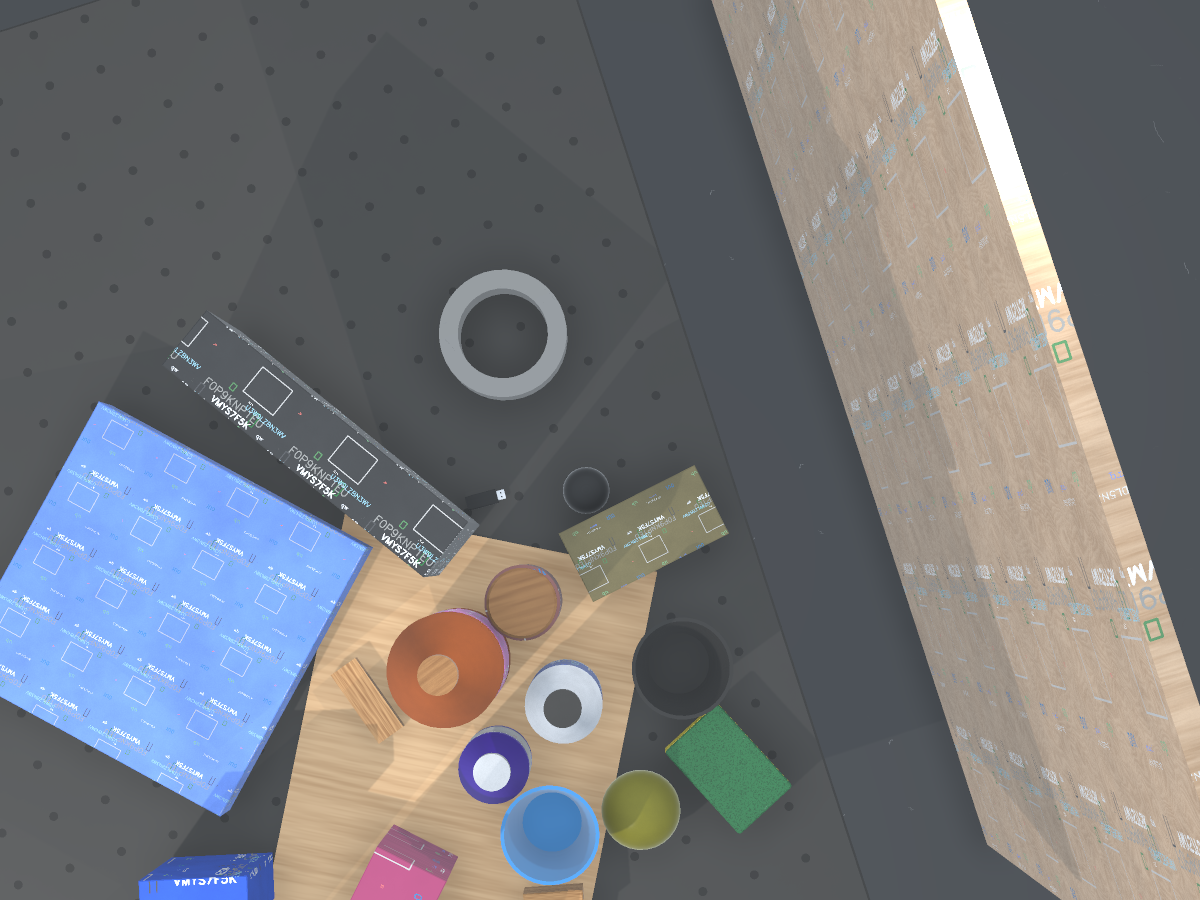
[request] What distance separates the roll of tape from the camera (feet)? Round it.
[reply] 7
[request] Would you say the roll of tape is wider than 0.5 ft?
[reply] no
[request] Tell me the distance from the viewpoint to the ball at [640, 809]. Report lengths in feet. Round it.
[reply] 7
